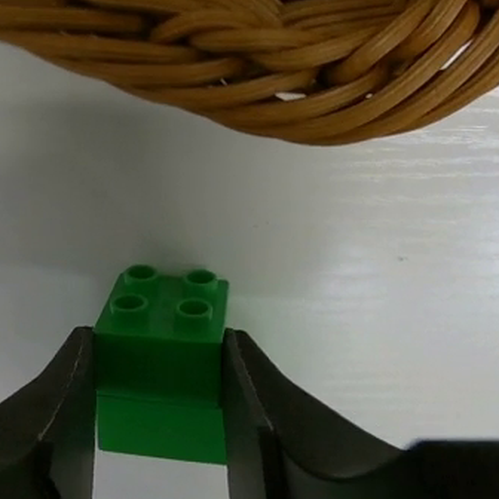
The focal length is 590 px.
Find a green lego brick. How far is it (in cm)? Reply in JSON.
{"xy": [159, 328], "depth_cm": 13.9}
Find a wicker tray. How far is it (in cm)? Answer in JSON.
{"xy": [374, 21], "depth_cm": 8.0}
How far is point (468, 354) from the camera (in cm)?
16.0
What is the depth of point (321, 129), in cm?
8.2
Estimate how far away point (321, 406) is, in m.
0.09
